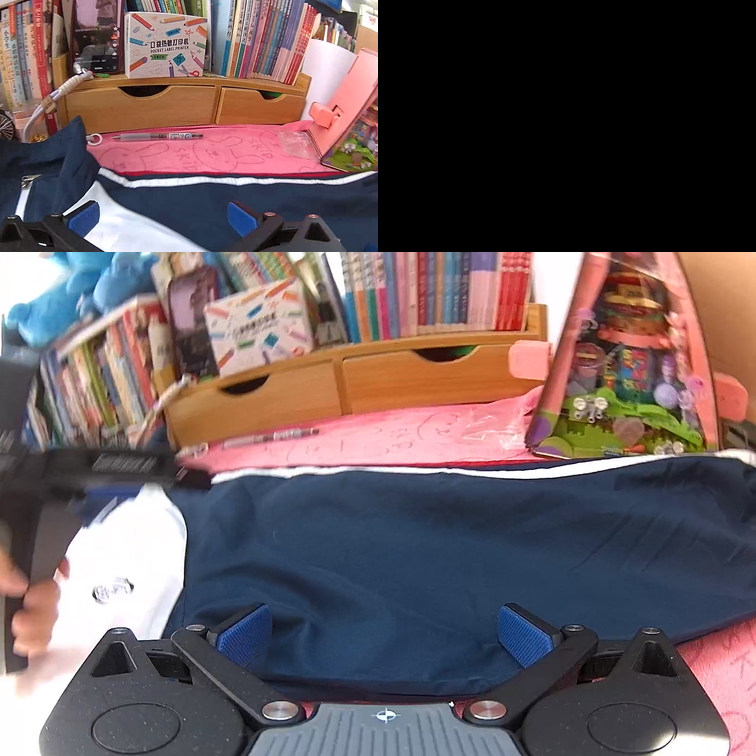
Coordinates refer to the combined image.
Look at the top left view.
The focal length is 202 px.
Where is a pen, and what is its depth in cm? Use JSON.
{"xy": [158, 136], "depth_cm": 29.6}
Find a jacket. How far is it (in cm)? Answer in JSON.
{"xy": [260, 203], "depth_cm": 19.1}
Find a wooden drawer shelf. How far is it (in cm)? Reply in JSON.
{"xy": [179, 107], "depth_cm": 30.0}
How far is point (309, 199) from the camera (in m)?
0.19
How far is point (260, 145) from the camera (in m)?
0.31
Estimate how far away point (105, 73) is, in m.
0.27
